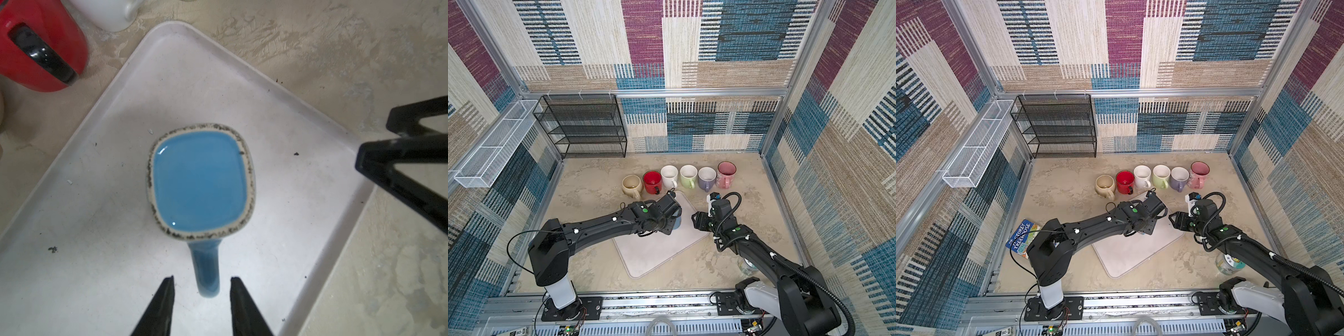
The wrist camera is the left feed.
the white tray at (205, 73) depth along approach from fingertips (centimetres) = 16
